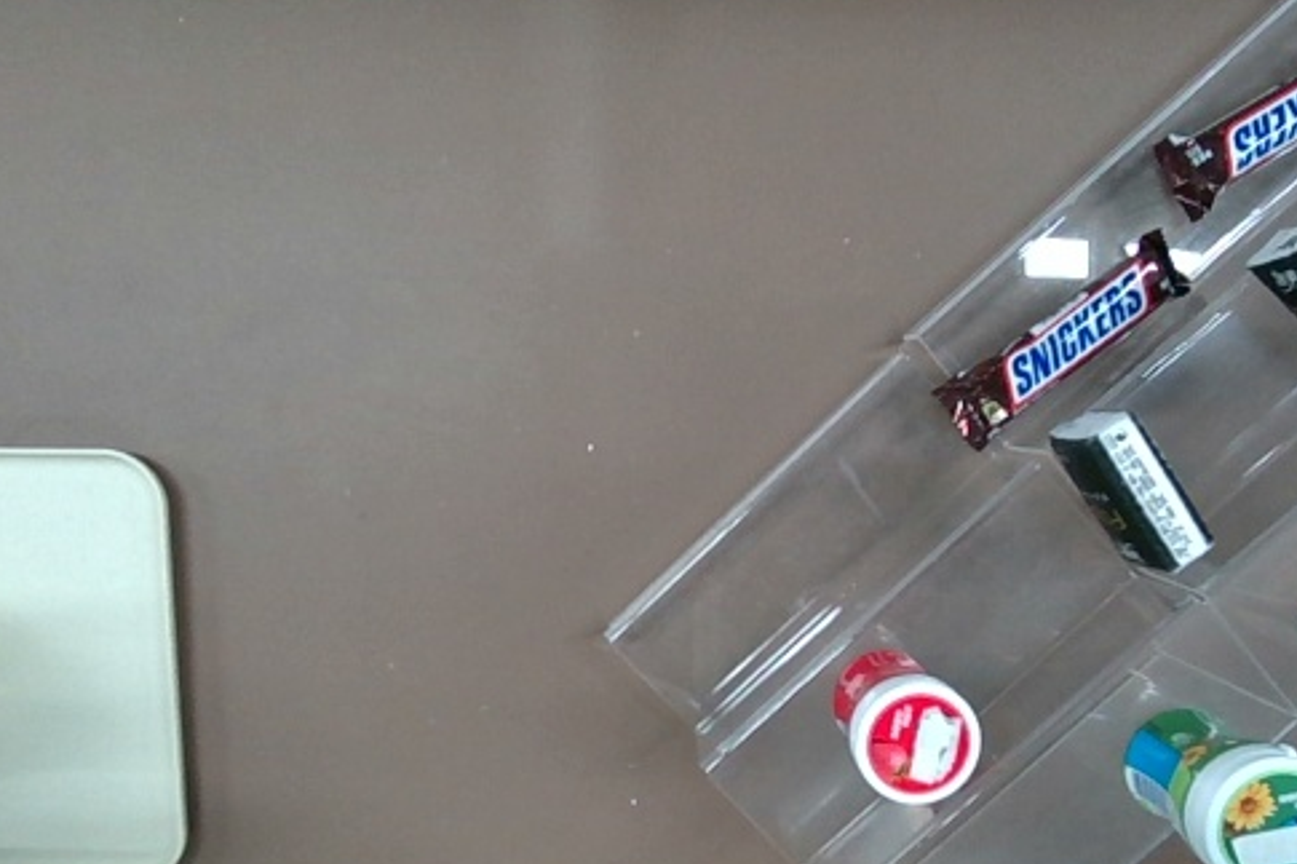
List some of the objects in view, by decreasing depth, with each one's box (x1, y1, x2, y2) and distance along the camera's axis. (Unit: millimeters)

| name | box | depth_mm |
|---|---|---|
| chocolate bar | [933, 230, 1190, 449] | 505 |
| small black box | [1048, 412, 1211, 572] | 437 |
| red white container | [834, 650, 981, 805] | 405 |

